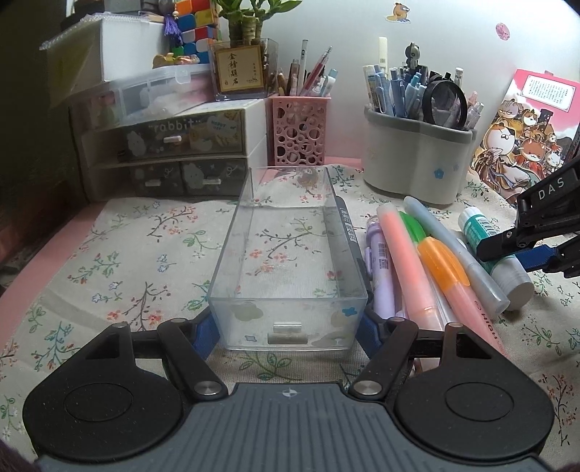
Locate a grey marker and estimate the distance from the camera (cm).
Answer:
(456,254), 16.1 cm

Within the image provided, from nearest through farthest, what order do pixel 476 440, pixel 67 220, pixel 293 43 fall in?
pixel 476 440, pixel 67 220, pixel 293 43

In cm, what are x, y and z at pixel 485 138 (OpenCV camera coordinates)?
(31.9, -17.3, 32.9)

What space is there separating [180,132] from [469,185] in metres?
0.37

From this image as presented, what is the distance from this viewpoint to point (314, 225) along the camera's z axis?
230mm

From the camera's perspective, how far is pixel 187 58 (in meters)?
0.23

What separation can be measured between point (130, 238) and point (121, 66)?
0.18 meters

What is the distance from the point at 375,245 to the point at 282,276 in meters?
0.07

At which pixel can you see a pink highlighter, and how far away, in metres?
(400, 254), 0.167 metres

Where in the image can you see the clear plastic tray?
[286, 261]

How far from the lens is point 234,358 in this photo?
0.445ft

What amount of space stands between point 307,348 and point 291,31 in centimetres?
38.4

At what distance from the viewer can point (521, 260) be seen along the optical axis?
0.491 feet

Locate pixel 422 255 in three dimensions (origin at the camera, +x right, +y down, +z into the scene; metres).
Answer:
(0.087, 0.007, 0.163)

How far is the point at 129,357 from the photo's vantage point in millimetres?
66

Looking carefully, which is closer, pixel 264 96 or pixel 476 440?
pixel 476 440

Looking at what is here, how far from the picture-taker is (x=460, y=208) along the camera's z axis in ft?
0.90

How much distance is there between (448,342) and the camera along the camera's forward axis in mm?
75

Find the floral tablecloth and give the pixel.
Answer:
(119, 261)

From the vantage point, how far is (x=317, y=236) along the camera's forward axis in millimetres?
217

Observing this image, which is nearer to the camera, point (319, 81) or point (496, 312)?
point (496, 312)
